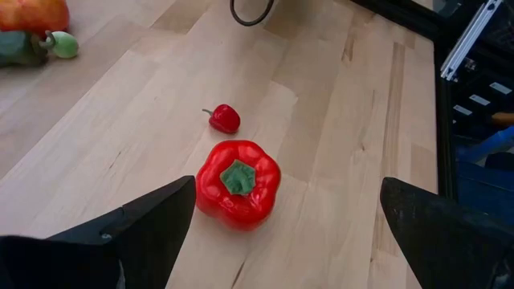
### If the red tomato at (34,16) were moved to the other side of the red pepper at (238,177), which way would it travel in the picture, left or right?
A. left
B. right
B

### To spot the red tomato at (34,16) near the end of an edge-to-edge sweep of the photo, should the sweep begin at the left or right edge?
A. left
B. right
B

